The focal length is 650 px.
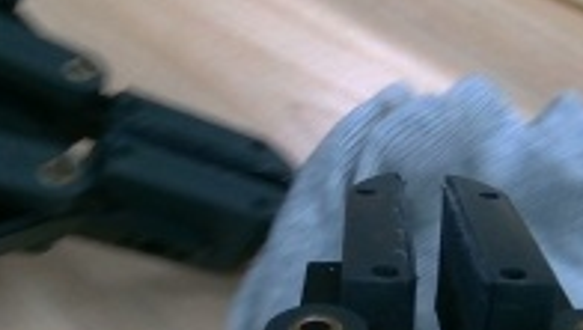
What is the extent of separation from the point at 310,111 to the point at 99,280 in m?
0.07

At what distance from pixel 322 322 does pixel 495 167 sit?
0.163 feet

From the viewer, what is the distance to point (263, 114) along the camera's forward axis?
0.578 feet

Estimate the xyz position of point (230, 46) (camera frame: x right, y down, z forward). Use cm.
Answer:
(-1.7, -3.4, 19.2)

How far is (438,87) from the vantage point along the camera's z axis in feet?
0.57

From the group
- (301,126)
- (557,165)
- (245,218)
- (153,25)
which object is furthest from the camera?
(153,25)

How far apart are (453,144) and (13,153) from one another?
0.231 feet

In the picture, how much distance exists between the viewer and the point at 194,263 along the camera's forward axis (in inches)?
5.37

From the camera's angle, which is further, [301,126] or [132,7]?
[132,7]

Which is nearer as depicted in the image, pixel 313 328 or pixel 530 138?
pixel 313 328

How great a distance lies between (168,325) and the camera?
144mm

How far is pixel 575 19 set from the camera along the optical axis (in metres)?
0.18

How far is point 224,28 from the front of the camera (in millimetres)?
197

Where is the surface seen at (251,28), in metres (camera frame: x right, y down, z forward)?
(-0.011, -0.040, 0.196)

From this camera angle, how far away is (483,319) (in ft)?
0.22

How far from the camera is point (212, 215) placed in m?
0.13

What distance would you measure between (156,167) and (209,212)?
0.043ft

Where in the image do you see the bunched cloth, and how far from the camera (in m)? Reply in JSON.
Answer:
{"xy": [572, 188], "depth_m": 0.102}
